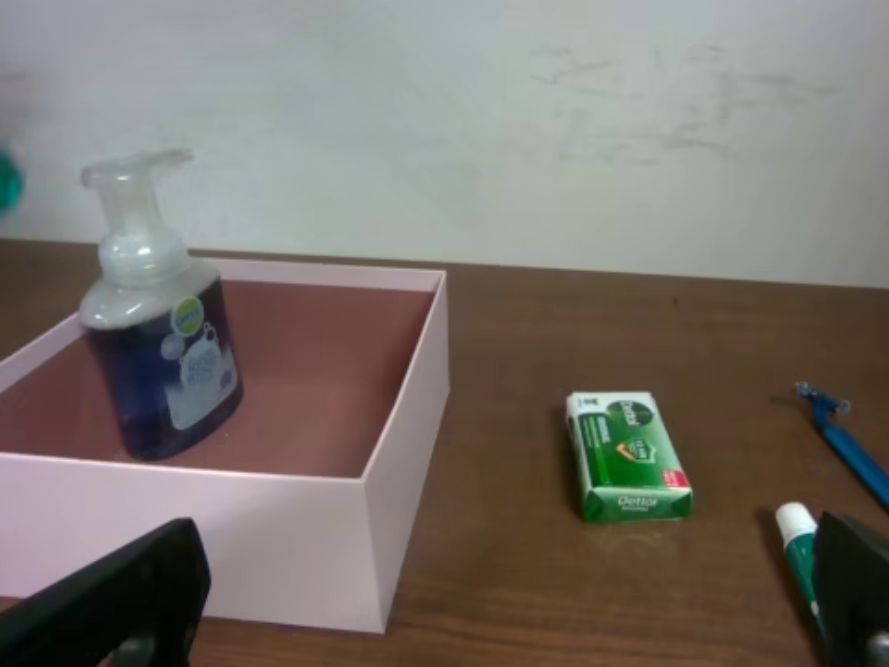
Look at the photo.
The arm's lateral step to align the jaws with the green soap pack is 7.2 cm to the right.
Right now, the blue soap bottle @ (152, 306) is 29.2 cm from the gripper tips.
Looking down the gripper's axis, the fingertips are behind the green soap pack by 18.3 cm.
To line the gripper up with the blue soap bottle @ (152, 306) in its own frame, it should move 18.4 cm to the left and 4.9 cm down.
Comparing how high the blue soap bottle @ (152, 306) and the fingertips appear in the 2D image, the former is higher.
